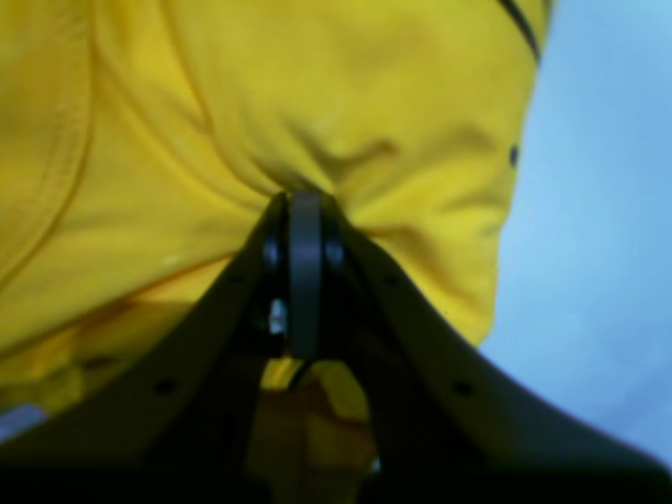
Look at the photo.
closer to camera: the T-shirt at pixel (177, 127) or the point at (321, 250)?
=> point at (321, 250)
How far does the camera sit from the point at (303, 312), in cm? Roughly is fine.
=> 9
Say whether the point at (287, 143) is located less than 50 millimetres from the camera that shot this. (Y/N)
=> N.
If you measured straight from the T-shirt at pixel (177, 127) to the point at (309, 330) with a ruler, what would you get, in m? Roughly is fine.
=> 0.07
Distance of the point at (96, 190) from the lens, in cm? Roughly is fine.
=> 11
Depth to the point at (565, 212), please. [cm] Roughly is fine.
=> 16
